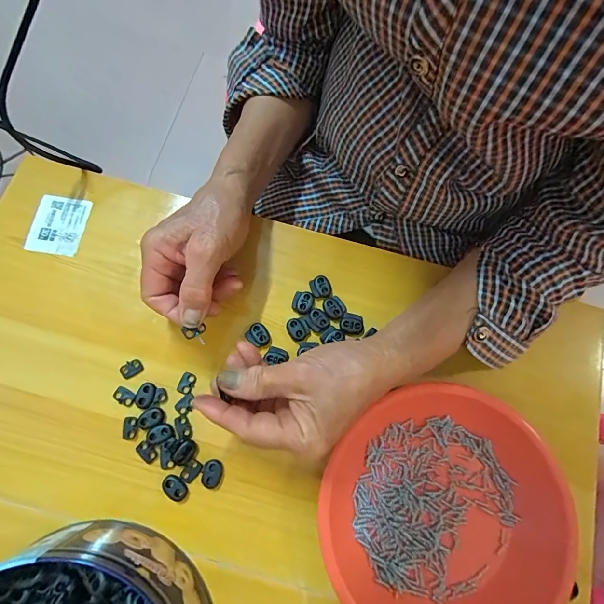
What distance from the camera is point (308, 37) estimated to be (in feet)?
1.163

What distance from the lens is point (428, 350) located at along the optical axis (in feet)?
0.901

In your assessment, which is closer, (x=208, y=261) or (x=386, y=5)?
(x=386, y=5)

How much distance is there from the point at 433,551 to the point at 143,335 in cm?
30.1

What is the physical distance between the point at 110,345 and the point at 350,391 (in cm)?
22.0

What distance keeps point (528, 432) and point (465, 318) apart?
117mm

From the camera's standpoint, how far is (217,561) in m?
0.298

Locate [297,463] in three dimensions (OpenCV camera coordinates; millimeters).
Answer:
(-4, 137, 316)

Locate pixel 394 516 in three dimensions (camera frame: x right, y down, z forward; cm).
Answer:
(7.5, 17.3, 30.0)

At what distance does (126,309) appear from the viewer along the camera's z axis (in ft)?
1.144

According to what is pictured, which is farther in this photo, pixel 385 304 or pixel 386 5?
pixel 385 304

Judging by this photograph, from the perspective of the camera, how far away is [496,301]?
29.0 cm

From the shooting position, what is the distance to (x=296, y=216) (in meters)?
0.414

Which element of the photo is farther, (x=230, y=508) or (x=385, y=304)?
(x=385, y=304)

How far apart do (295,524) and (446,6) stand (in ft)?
1.145

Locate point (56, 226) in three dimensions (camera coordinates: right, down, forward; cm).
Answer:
(-23.7, -7.3, 36.0)

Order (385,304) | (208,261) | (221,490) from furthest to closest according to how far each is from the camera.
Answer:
(385,304)
(221,490)
(208,261)

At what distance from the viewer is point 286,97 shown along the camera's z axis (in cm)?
36.0

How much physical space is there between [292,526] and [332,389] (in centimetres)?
13.3

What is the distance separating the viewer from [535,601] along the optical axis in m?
0.274

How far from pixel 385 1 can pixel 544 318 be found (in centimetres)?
24.0

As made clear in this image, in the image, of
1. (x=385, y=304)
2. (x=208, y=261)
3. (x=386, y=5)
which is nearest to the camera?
(x=386, y=5)

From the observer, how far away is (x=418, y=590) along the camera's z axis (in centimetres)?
29.2
